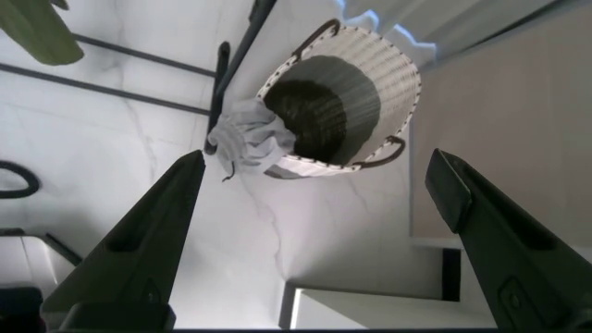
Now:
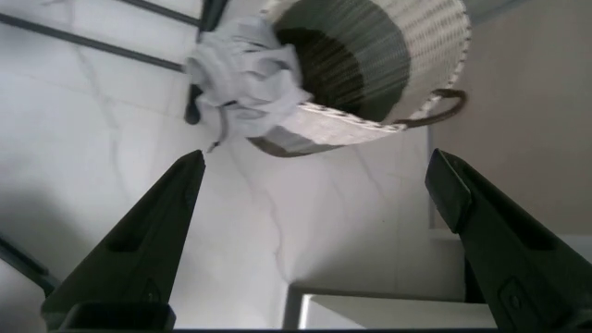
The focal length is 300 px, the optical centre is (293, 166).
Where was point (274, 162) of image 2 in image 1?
[276, 183]
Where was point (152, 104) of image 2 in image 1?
[179, 140]
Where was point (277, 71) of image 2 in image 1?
[267, 138]
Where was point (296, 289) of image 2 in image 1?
[291, 285]
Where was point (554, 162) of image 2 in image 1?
[505, 183]
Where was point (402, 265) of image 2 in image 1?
[384, 268]
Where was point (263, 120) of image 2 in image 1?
[258, 167]
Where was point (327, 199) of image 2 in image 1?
[319, 212]
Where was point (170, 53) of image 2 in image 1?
[193, 99]
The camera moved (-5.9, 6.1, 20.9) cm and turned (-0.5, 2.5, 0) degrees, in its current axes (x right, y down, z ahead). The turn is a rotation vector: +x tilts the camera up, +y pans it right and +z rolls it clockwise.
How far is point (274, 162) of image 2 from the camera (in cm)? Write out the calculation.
Match in image 1: (276, 183)
Lens distortion: small
Without the rotation = (276, 183) rotated by (0.5, -2.5, 0) degrees = (263, 180)
Shift in y = 180 − 162 = 18 px
Pixels from centre = 180 − 166 = 14 px
Depth = (focal length × move down − pixels from centre × move ahead) ÷ shift = (300 × 6.1 − 14 × 20.9) ÷ 18 = (1830 − 292.6) ÷ 18 = 1537.4 ÷ 18 = 85.4 cm
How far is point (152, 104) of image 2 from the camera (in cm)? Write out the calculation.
Match in image 1: (179, 140)
Lens distortion: small
Without the rotation = (179, 140) rotated by (0.5, -2.5, 0) degrees = (164, 137)
Shift in y = 137 − 104 = 33 px
Pixels from centre = 137 − 166 = -29 px
Depth = (focal length × move down − pixels from centre × move ahead) ÷ shift = (300 × 6.1 − (-29) × 20.9) ÷ 33 = (1830 − (-606.1)) ÷ 33 = 2436.1 ÷ 33 = 73.8 cm
